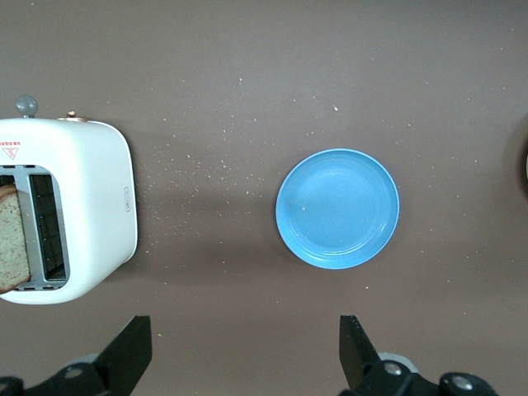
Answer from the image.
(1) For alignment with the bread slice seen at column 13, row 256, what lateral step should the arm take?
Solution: Left 272 millimeters
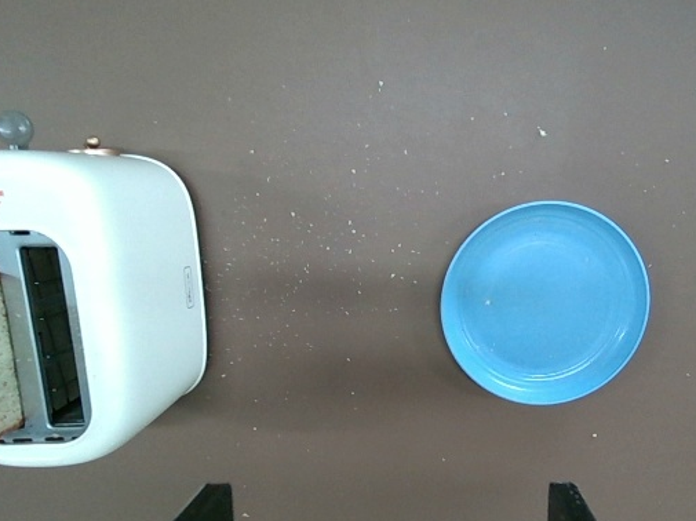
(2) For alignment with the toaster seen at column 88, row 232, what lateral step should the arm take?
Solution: Left 211 millimeters
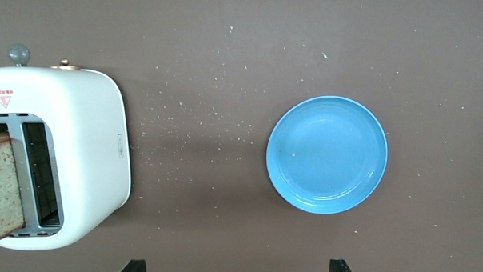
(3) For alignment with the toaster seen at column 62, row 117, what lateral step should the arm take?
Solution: Left 212 millimeters
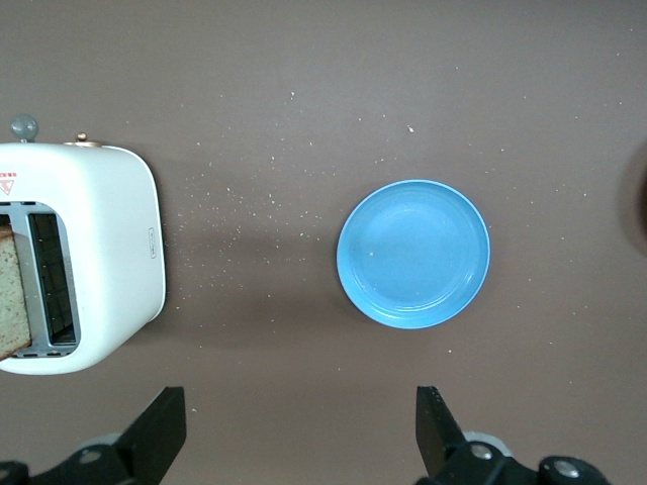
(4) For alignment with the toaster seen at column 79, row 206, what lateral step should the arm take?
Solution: Left 212 millimeters
